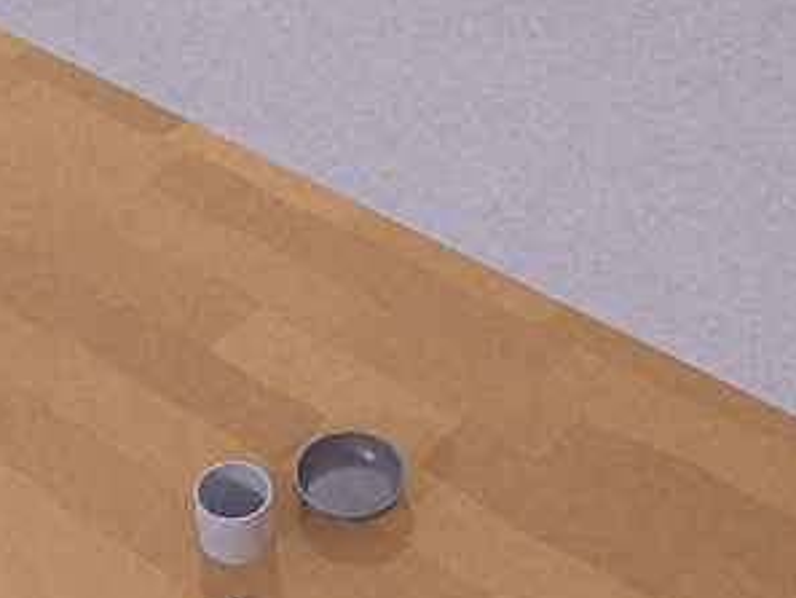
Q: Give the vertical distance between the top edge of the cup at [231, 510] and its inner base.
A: 0.04 meters
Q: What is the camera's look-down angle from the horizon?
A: 43 deg
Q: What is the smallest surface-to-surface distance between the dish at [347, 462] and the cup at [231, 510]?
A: 0.02 meters
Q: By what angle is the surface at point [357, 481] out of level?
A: 0 deg
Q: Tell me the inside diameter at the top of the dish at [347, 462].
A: 0.07 meters
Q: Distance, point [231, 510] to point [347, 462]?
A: 0.08 meters
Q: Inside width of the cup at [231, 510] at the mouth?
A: 0.04 meters
